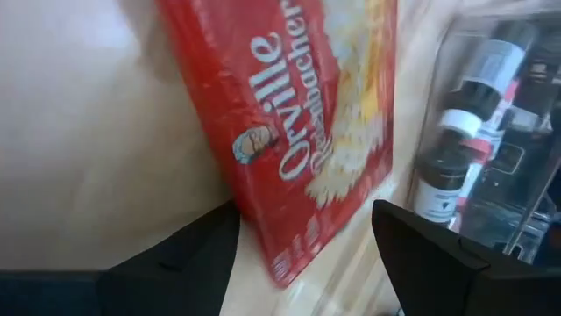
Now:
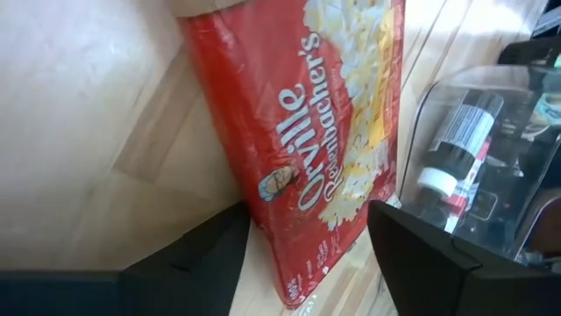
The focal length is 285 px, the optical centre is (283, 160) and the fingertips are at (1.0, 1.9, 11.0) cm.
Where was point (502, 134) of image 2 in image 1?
[531, 80]
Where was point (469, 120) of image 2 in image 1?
[496, 56]
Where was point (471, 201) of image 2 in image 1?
[495, 150]
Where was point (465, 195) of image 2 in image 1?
[489, 140]
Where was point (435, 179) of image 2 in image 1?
[457, 120]
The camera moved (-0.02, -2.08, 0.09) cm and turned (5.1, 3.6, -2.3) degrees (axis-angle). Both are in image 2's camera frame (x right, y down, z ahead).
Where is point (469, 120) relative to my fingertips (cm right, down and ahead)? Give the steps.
In image 1: (496, 56)
Lens distortion: small
Corrected for the turn = (496, 56) rotated by (-5.1, -3.6, 2.3) degrees = (468, 95)
Disparity in y = 95 − 120 = -25 px
Pixels from centre = 95 − 160 = -65 px
Depth = (focal length × move down − pixels from centre × move ahead) ÷ disparity = (285 × (-2.08) − (-65) × 0.09) ÷ (-25) = (-592.8 − (-5.85)) ÷ (-25) = -586.95 ÷ (-25) = 23.5 cm
Right of the camera ≈ 15.6 cm
Down from the camera ≈ -3.3 cm
Offset = (right, down, depth) − fingertips = (15.6, -3.3, 23.5) − (1.0, 1.9, 11.0) = (14.6, -5.2, 12.5) cm
If I closed now, would that point be between the fingertips? no
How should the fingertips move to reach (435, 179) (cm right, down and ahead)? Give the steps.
In image 1: (457, 120)
Lens distortion: small
Corrected for the turn = (457, 120) rotated by (-5.1, -3.6, 2.3) degrees = (433, 153)
Disparity in y = 153 − 179 = -26 px
Pixels from centre = 153 − 160 = -7 px
Depth = (focal length × move down − pixels from centre × move ahead) ÷ disparity = (285 × (-2.08) − (-7) × 0.09) ÷ (-26) = (-592.8 − (-0.63)) ÷ (-26) = -592.17 ÷ (-26) = 22.8 cm
Right of the camera = (x − centre x) × depth ÷ focal length = (435 − 283) × 22.8 ÷ 285 = 12.2 cm
Down from the camera = (y − centre y) × depth ÷ focal length = (179 − 160) × 22.8 ÷ 285 = 1.5 cm
Offset = (right, down, depth) − fingertips = (12.2, 1.5, 22.8) − (1.0, 1.9, 11.0) = (11.2, -0.4, 11.8) cm
If I closed now, would that point be between the fingertips? no
